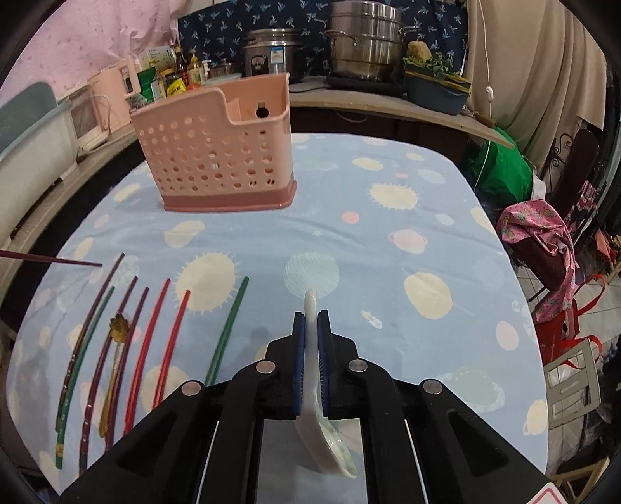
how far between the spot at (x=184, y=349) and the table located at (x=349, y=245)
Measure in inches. Looks like 6.8 inches.
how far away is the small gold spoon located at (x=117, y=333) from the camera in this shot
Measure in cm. That's 15.9 centimetres.
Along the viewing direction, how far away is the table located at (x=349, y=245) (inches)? It's 9.0 inches away.
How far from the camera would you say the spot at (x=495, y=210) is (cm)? Looks like 77.4 centimetres.
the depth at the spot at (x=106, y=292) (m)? Roughly 0.195 metres.
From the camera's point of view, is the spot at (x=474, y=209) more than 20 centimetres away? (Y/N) Y
